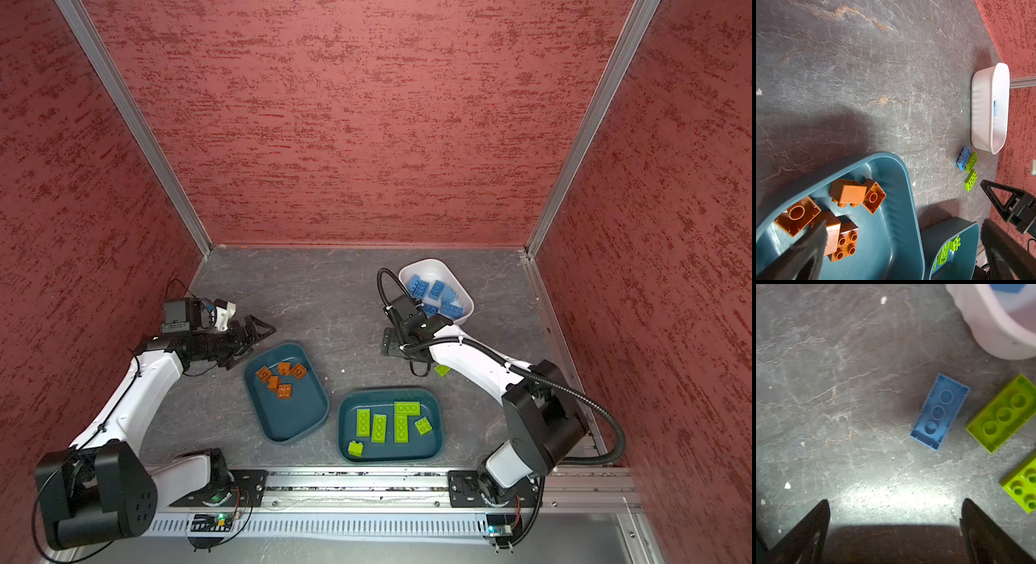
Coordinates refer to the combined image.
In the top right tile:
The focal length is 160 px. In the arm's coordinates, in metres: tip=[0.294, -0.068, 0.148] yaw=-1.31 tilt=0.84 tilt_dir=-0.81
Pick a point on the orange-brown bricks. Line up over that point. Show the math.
Orange-brown bricks: at (847, 192)
Spot straight below the gripper: (822, 174)
Gap right in the image: about 0.016 m
Gap up in the image: about -0.016 m
Image right, in the arm's axes = (cos(yaw), sin(yaw)) = (cos(-1.31), sin(-1.31)) = (0.258, -0.966)
Image up, in the arm's axes = (-sin(yaw), cos(yaw)) = (0.966, 0.258)
Move = gap right * image right + gap up * image up = 0.016 * (0.258, -0.966) + (-0.016) * (0.966, 0.258) = (-0.011, -0.020) m
New position = tip + move = (0.294, -0.068) + (-0.011, -0.020) = (0.283, -0.088) m
Distance to move = sqrt((-0.011)^2 + (-0.020)^2) = 0.023 m
Lined up before moving (within 0.02 m)? 0.023 >= 0.02, so no
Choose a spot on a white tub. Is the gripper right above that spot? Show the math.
White tub: at (981, 109)
Spot straight below the gripper: (822, 174)
Gap right in the image: about 0.415 m
Gap up in the image: about 0.094 m
Image right, in the arm's axes = (cos(yaw), sin(yaw)) = (cos(-1.31), sin(-1.31)) = (0.258, -0.966)
Image up, in the arm's axes = (-sin(yaw), cos(yaw)) = (0.966, 0.258)
Move = gap right * image right + gap up * image up = 0.415 * (0.258, -0.966) + 0.094 * (0.966, 0.258) = (0.198, -0.377) m
New position = tip + move = (0.294, -0.068) + (0.198, -0.377) = (0.492, -0.445) m
Distance to move = sqrt(0.198^2 + (-0.377)^2) = 0.426 m
Lined up (within 0.02 m)? 0.426 >= 0.02, so no
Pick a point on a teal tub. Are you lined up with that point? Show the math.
Teal tub: at (895, 218)
Spot straight below the gripper: (822, 174)
Gap right in the image: about 0.098 m
Gap up in the image: about -0.085 m
Image right, in the arm's axes = (cos(yaw), sin(yaw)) = (cos(-1.31), sin(-1.31)) = (0.258, -0.966)
Image up, in the arm's axes = (-sin(yaw), cos(yaw)) = (0.966, 0.258)
Move = gap right * image right + gap up * image up = 0.098 * (0.258, -0.966) + (-0.085) * (0.966, 0.258) = (-0.057, -0.117) m
New position = tip + move = (0.294, -0.068) + (-0.057, -0.117) = (0.237, -0.185) m
Distance to move = sqrt((-0.057)^2 + (-0.117)^2) = 0.130 m
Lined up (within 0.02 m)? 0.130 >= 0.02, so no
